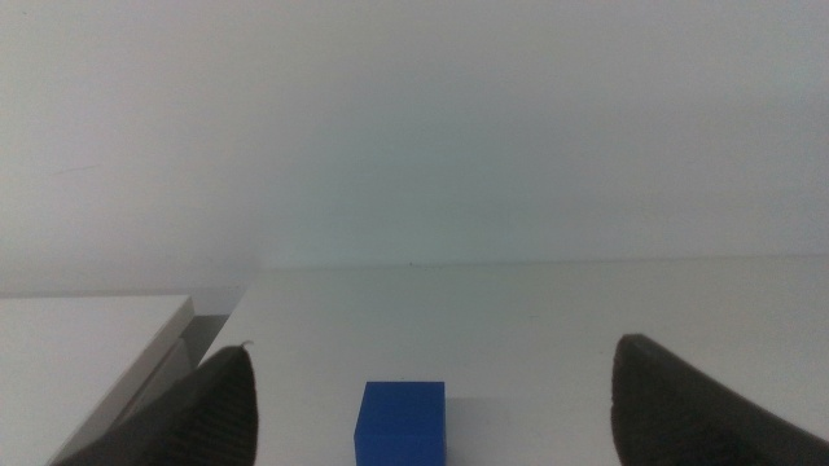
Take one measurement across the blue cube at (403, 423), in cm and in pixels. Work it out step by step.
True span ≈ 5.2 cm
Opposite edges: (356, 423), (444, 423)
Span in the image = 444 - 356 = 88 px
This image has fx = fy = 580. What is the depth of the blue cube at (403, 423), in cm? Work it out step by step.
Distance from the camera = focal length * true span / span in the image = 580 * 5.2 / 88 = 34.3 cm
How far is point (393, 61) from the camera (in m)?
0.579
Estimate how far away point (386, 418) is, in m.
0.350
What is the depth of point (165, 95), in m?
0.600
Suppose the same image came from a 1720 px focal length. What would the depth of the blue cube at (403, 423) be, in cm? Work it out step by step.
Distance from the camera = focal length * true span / span in the image = 1720 * 5.2 / 88 = 101.6 cm
